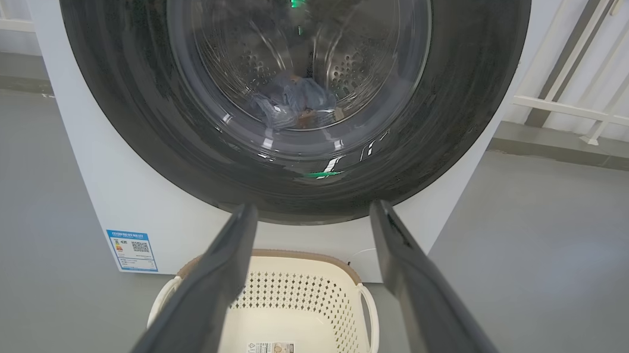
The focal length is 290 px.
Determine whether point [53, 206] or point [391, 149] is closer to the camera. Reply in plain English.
Should be point [391, 149].
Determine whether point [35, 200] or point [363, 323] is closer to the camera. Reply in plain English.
Should be point [363, 323].
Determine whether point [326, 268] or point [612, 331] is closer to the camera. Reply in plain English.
Should be point [326, 268].
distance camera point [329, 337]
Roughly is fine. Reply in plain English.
Close to 0.52 m.
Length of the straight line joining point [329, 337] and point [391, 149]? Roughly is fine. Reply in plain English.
Straight line: 0.36 m.
